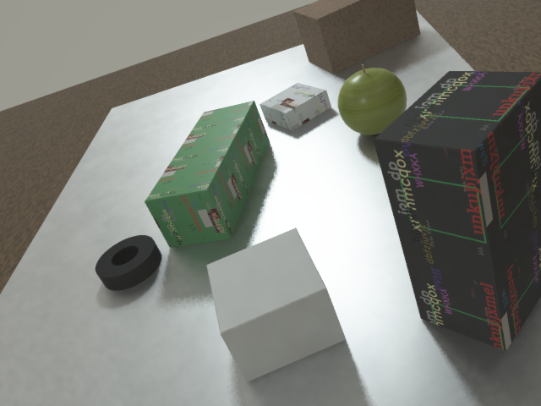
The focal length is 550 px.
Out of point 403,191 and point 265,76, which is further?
point 265,76

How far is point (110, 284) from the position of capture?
58.5 cm

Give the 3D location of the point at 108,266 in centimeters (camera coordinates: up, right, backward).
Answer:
(-6.8, -17.4, -59.7)

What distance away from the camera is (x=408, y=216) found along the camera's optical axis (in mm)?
357

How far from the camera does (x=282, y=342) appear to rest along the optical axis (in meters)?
0.413

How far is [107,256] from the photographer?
614 millimetres

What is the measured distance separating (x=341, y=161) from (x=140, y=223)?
0.854 ft

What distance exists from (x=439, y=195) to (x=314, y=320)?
0.463 ft

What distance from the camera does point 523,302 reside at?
0.376 meters

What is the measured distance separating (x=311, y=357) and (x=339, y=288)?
0.075 meters

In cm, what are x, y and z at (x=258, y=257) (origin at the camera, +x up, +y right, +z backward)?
(-4.5, -1.0, -45.6)

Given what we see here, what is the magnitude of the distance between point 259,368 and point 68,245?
389 mm

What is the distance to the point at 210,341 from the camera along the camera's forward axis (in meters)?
0.476

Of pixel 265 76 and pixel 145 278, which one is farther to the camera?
pixel 265 76

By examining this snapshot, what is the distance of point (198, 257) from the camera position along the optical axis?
58.8 centimetres

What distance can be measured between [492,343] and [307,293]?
5.18 inches

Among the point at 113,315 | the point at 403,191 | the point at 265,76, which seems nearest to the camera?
the point at 403,191

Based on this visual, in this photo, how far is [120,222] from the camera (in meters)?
0.715

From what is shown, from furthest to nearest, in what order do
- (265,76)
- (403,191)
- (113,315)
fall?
(265,76)
(113,315)
(403,191)

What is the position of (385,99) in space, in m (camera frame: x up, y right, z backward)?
(0.119, 0.131, -0.630)

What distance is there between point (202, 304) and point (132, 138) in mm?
514

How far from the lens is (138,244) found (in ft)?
2.013
